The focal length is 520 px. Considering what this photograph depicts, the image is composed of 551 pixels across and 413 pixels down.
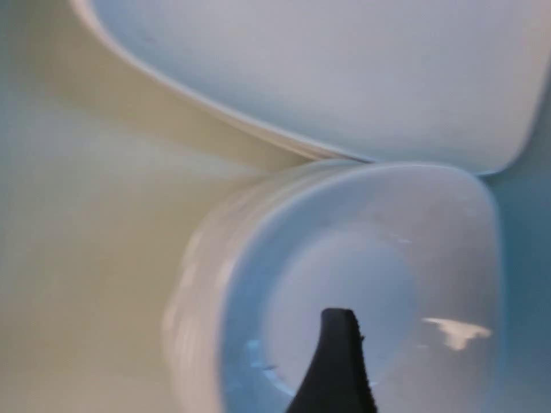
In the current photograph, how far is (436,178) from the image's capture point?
0.201 meters

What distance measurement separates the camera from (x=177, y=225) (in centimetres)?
25.4

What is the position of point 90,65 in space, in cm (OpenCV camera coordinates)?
(-8.3, -6.3, 23.5)

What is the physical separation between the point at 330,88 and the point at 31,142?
0.438 feet

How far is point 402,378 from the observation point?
0.763 feet

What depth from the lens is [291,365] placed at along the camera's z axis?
214 millimetres

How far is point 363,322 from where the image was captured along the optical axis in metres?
0.103

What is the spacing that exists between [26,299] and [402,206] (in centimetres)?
17.1

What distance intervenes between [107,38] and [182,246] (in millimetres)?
103

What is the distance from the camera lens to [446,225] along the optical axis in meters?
0.218

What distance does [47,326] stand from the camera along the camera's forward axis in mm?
238

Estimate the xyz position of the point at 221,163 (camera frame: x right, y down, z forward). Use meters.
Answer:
(-0.027, -0.021, 0.257)

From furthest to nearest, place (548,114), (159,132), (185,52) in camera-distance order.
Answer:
1. (548,114)
2. (159,132)
3. (185,52)

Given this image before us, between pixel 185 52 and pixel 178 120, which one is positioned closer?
pixel 185 52

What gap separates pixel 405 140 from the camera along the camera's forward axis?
0.797 feet

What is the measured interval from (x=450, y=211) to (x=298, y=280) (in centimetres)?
6.9

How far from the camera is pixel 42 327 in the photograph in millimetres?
237

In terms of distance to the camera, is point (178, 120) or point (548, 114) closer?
point (178, 120)

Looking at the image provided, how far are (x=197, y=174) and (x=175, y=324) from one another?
0.249 feet

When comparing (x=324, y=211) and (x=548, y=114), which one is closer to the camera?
(x=324, y=211)

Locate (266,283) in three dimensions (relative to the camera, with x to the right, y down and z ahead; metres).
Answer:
(-0.004, 0.030, 0.204)

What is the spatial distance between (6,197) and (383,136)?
169 mm

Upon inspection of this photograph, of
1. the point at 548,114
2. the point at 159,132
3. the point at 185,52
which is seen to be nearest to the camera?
the point at 185,52
